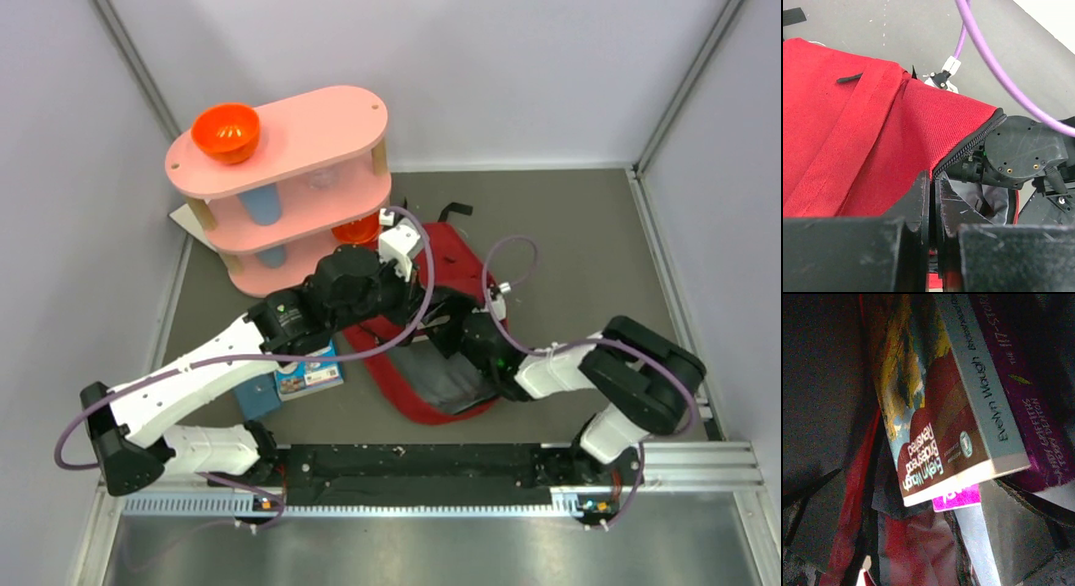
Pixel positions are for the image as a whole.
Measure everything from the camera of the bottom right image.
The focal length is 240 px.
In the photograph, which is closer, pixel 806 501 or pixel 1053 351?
pixel 806 501

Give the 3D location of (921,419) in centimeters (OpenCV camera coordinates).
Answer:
(-0.4, -1.2, 14.4)

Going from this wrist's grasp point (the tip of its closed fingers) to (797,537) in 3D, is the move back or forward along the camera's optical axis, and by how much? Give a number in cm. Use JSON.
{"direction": "back", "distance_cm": 6.6}

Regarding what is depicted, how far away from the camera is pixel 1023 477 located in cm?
12.1

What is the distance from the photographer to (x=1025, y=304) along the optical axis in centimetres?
13.5

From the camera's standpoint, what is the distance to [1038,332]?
0.131 meters

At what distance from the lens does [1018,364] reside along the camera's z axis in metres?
0.132

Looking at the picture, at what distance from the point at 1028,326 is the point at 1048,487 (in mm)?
90

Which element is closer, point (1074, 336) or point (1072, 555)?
point (1072, 555)

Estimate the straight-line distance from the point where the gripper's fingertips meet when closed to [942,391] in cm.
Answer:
5.5

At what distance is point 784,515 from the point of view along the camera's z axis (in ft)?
0.252

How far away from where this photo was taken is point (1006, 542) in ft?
0.358

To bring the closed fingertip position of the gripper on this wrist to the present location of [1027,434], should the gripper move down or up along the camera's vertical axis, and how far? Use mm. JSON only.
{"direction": "up", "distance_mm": 24}

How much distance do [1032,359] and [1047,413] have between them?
1.34 inches

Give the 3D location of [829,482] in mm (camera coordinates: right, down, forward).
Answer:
(-49, 21, 116)

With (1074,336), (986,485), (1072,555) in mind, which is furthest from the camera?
(986,485)

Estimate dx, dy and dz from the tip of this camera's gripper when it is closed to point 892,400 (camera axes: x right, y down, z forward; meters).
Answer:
(-0.017, -0.051, 0.028)

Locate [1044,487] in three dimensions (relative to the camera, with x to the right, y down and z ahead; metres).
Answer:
(0.053, 0.022, 0.111)

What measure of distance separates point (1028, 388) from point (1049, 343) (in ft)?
0.083

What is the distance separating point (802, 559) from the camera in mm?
88

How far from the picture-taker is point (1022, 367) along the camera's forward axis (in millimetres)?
132

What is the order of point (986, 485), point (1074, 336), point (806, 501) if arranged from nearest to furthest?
point (806, 501) < point (1074, 336) < point (986, 485)

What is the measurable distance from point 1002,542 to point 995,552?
0.012 m

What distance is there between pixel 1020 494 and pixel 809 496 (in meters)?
0.089

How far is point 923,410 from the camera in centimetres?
14.2

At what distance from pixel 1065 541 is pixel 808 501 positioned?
0.295 feet

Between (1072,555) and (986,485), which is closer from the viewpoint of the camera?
(1072,555)
